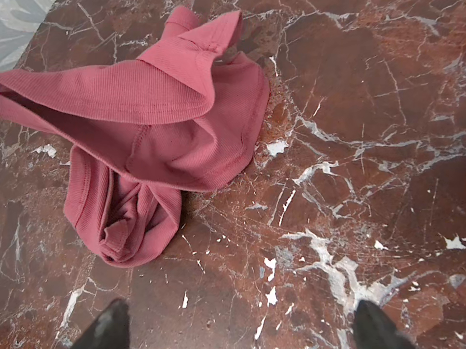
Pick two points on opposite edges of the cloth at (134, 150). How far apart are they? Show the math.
Physical size ≈ 17.0 cm
Edges: (109, 65), (164, 248)
Size in pixels = √((164 - 109)² + (248 - 65)²) = 191 px
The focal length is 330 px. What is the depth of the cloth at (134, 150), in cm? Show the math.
Depth = focal length · physical size / size in pixels = 330 · 17.0 / 191 = 29.4 cm
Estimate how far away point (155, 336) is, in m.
0.297
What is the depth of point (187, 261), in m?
0.313
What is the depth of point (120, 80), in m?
0.272
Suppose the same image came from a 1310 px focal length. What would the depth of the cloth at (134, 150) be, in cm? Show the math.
Depth = focal length · physical size / size in pixels = 1310 · 17.0 / 191 = 116.6 cm
